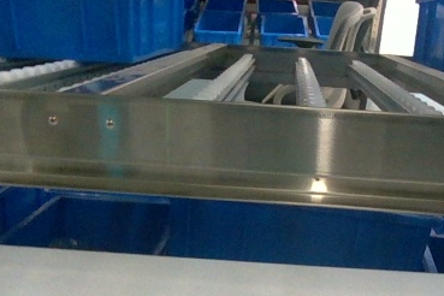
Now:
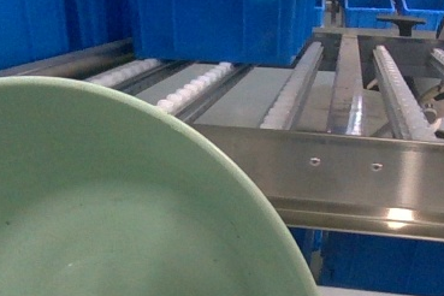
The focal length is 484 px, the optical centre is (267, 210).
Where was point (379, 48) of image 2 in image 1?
[246, 56]
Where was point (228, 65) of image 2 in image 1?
[70, 62]
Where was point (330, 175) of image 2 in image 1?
[69, 135]
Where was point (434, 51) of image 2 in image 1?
[299, 59]
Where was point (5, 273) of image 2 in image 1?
out of view
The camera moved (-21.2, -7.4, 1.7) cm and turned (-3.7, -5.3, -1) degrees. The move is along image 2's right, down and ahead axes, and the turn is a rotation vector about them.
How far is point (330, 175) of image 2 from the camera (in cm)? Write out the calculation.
Same point in image 1: (69, 135)
Lens distortion: small
Corrected for the turn = (69, 135) rotated by (3.7, 5.3, 1) degrees = (119, 103)
Disparity in x = 119 − 330 = -211 px
Pixels from centre = 119 − 267 = -148 px
Depth = (focal length × move right − pixels from centre × move ahead) ÷ disparity = (484 × (-21.2) − (-148) × 1.7) ÷ (-211) = (-10260.8 − (-251.6)) ÷ (-211) = -10009.2 ÷ (-211) = 47.4 cm
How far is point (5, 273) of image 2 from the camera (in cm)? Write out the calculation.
Same point in image 1: out of view, so can't triangulate
Estimated depth ≈ 12.6 cm
